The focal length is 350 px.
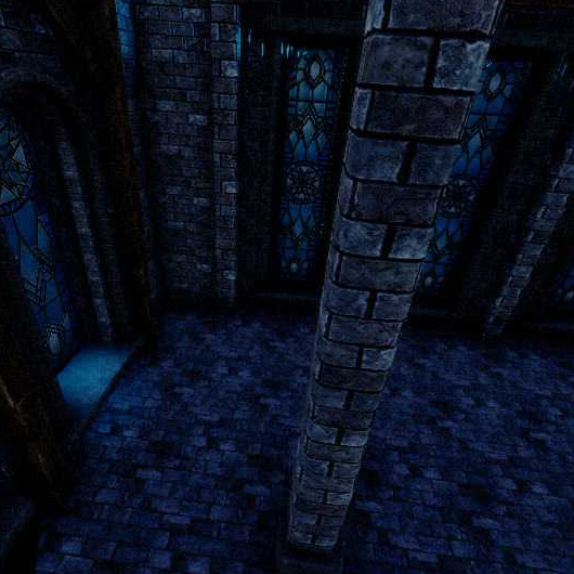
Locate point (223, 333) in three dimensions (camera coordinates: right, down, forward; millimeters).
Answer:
(-1386, 988, 7433)

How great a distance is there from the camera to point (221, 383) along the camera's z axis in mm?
6224

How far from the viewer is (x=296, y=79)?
19.8 ft

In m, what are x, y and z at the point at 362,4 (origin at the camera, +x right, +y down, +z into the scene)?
(1.14, -4.32, 5.28)

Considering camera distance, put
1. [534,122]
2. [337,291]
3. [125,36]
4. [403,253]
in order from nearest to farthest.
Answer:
[403,253]
[337,291]
[125,36]
[534,122]

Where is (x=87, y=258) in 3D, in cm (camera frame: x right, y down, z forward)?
(-297, -43, 500)

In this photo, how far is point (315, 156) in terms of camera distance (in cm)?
668

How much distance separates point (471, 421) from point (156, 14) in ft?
27.6

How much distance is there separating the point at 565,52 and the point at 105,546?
9.25m

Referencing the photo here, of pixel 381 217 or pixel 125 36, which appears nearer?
pixel 381 217

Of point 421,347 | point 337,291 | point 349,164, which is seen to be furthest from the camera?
point 421,347

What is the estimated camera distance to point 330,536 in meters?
3.50

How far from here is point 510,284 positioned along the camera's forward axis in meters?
7.26

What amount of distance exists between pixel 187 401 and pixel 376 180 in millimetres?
5238

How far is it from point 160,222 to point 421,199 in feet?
20.9

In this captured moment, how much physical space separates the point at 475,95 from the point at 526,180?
1.79 meters

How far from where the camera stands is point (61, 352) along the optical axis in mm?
5158

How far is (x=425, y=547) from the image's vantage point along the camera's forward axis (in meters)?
4.35

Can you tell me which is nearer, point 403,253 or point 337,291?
point 403,253

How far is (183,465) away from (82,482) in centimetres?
130

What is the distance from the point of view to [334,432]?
2694 millimetres

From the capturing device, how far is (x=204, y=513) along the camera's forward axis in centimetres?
439

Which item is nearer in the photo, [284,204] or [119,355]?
[119,355]
